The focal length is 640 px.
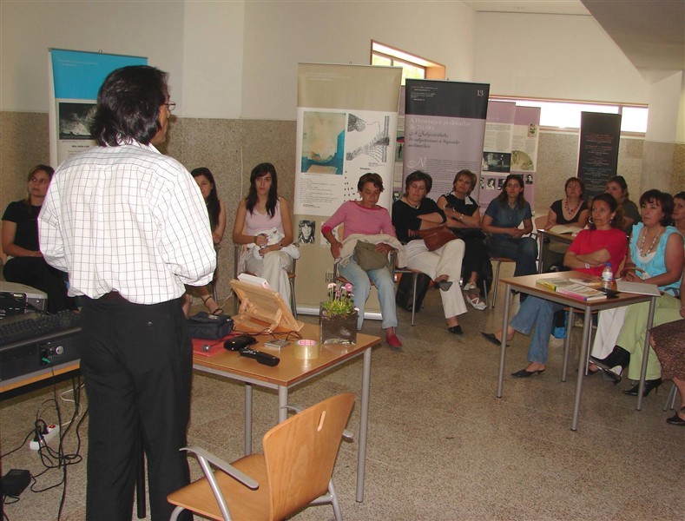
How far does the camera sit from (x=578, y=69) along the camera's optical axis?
11094 mm

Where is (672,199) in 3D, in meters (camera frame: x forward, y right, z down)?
(4.68, 2.40, -0.45)

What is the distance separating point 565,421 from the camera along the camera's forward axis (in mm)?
3883

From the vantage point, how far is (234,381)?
14.1 ft

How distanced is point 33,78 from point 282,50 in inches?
97.1

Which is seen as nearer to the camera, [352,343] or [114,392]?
[114,392]

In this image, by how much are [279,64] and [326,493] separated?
553 cm

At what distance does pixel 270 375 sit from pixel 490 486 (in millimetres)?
1396

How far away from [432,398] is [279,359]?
6.21 ft

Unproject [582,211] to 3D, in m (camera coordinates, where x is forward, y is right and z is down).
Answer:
(6.70, 2.49, -0.51)

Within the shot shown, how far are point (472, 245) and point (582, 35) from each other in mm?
6547

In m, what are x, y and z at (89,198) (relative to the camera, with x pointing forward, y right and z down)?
(1.94, -0.76, -0.19)

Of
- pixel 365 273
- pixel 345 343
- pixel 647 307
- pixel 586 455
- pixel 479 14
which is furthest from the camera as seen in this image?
pixel 479 14

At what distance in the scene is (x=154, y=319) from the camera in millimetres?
1964

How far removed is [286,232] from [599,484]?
10.6 ft

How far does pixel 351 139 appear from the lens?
575cm

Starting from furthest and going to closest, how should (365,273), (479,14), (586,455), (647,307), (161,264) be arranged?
(479,14) → (365,273) → (647,307) → (586,455) → (161,264)

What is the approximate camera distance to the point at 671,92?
354 inches

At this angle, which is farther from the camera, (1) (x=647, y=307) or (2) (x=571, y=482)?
(1) (x=647, y=307)

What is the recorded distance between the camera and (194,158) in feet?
19.8

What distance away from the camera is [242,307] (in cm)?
287

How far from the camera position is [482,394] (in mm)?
4262

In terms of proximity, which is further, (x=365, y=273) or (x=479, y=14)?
(x=479, y=14)
